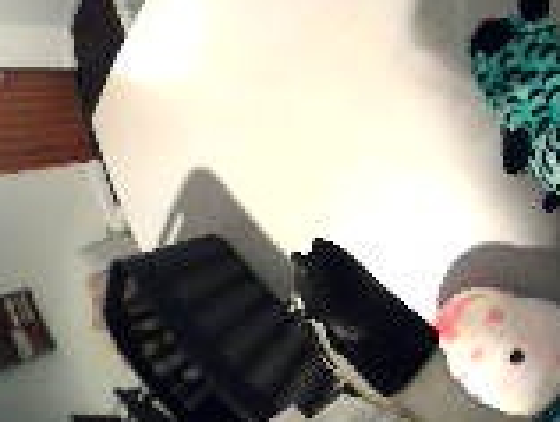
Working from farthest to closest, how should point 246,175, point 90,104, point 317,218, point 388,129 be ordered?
point 90,104, point 246,175, point 317,218, point 388,129

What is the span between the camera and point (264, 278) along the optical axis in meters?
0.36

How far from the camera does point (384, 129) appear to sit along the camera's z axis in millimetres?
213

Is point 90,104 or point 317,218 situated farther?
point 90,104

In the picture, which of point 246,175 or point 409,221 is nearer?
point 409,221

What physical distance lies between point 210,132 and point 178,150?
3.13 inches

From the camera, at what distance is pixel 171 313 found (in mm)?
265

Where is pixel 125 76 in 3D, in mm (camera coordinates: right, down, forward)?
(-306, -237, 431)

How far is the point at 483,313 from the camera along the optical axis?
167mm

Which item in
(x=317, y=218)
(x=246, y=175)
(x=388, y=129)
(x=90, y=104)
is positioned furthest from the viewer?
(x=90, y=104)

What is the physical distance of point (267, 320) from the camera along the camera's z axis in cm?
32.1

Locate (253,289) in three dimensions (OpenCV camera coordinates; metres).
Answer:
(-0.033, 0.098, 0.343)

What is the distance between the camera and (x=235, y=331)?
0.29 m

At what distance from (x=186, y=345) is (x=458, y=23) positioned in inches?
14.58

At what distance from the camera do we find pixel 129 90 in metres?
0.43

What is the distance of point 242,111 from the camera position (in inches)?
11.54

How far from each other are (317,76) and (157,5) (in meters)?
0.33

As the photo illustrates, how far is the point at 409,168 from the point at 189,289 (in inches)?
9.96

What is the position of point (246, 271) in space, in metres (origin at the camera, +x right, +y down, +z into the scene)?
(-0.043, 0.079, 0.358)

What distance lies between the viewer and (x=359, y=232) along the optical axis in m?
0.26

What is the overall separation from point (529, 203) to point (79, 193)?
316.1 cm

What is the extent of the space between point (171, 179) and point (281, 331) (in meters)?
0.27
